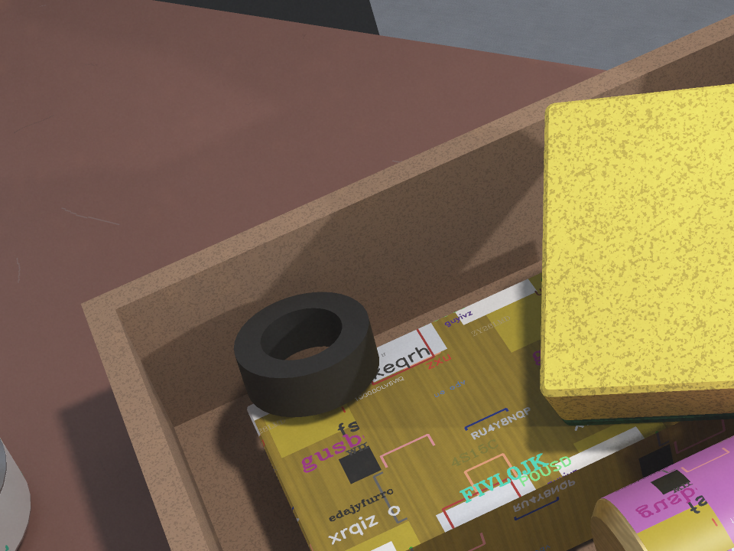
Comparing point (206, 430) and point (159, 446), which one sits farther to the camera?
point (206, 430)

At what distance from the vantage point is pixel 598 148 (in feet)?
1.902

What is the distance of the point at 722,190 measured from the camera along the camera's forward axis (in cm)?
55.8

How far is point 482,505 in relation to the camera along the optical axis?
56.8cm

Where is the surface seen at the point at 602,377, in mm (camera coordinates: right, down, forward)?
(79, 34, 548)

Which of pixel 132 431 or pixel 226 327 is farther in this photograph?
pixel 226 327

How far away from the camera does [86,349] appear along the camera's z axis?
740 mm

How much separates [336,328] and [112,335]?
0.086 m

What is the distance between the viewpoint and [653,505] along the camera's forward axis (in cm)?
51.1

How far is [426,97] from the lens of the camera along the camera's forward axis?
81.0 cm

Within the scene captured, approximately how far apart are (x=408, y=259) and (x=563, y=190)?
0.115 m

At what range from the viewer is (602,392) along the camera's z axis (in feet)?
1.797

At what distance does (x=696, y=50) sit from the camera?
0.666 m

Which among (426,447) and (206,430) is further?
(206,430)

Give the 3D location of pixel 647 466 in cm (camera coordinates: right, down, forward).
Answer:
(9.9, 6.7, 58.1)

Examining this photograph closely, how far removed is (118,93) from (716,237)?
1.371ft

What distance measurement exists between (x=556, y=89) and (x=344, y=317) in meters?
0.218

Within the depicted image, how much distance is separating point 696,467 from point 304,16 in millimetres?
1631

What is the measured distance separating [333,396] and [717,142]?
167 millimetres

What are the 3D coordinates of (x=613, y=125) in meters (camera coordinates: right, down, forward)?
(0.087, -0.053, 0.581)

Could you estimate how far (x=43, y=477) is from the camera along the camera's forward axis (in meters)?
0.690
